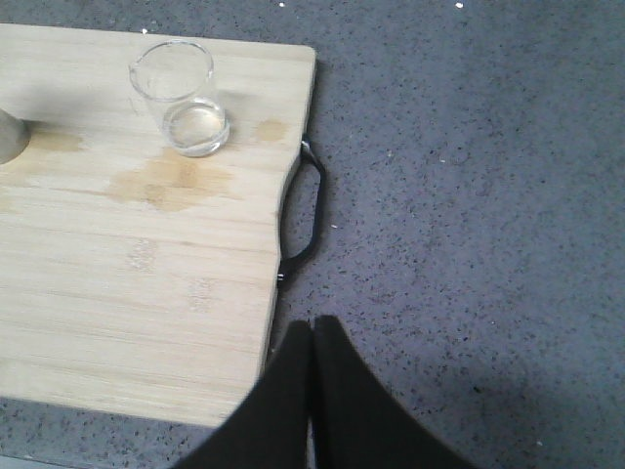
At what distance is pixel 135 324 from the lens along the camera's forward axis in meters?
0.274

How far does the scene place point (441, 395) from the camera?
269 mm

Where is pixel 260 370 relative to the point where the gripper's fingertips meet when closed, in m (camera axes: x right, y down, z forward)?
(-0.031, 0.048, 0.144)

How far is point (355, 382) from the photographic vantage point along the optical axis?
84 millimetres

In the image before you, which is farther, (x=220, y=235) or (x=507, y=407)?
(x=220, y=235)

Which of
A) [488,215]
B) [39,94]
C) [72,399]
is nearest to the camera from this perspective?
[72,399]

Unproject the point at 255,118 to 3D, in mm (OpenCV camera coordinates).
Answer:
(-44, -75, 342)

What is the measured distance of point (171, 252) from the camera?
0.294 m

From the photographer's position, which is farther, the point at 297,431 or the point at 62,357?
the point at 62,357

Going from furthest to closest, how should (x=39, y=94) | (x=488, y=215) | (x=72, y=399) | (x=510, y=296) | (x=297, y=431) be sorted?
1. (x=39, y=94)
2. (x=488, y=215)
3. (x=510, y=296)
4. (x=72, y=399)
5. (x=297, y=431)

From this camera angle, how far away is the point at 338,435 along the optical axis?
6.9 centimetres

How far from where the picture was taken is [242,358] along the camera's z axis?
0.864 feet

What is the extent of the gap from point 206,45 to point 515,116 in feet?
0.793

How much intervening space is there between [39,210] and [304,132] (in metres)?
0.181

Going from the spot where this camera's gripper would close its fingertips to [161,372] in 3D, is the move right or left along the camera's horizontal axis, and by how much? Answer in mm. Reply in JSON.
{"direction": "left", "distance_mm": 85}

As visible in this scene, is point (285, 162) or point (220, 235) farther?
point (285, 162)

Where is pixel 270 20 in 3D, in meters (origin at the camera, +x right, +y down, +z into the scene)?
(-0.040, -0.175, 0.414)

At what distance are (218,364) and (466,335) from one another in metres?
0.144

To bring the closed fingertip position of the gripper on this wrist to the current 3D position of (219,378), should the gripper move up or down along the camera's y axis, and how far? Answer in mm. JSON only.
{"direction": "down", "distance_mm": 51}

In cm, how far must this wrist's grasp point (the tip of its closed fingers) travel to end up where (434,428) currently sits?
17.6

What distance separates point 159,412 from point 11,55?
30.7cm

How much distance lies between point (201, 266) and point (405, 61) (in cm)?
23.2

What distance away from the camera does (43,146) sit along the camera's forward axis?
13.22 inches

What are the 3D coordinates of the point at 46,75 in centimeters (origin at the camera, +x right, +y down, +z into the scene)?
(-20.5, -11.3, 36.7)

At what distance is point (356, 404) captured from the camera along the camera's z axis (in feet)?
0.253

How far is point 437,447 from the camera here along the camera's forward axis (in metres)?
0.065

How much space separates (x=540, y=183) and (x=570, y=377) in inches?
5.07
